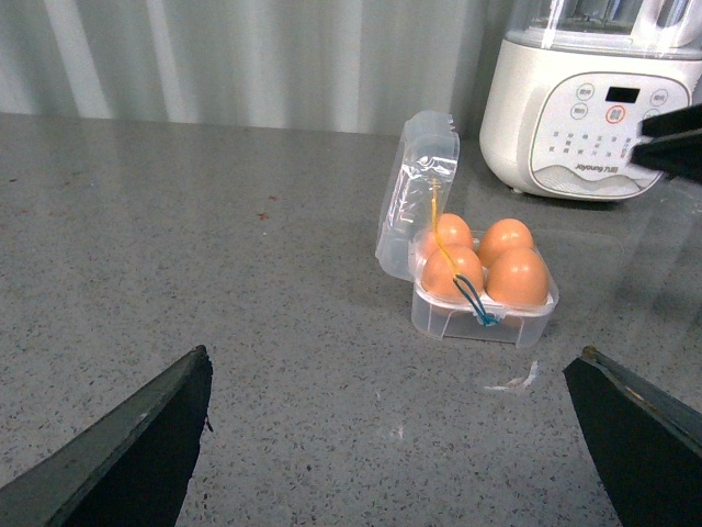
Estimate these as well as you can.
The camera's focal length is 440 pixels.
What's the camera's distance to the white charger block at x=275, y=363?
I'd need a view that shows the white charger block, and this one doesn't.

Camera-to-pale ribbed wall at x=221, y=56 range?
27.5 in.

